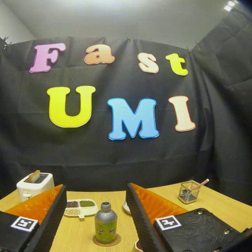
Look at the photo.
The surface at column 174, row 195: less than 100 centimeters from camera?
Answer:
yes
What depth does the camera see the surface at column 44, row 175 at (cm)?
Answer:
~57.2 centimeters
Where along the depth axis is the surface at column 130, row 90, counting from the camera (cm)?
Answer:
~95.8 centimeters
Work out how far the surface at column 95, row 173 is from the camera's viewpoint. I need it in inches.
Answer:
~31.7 inches
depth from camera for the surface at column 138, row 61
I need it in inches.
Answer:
~40.2 inches
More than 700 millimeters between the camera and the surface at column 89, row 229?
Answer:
no
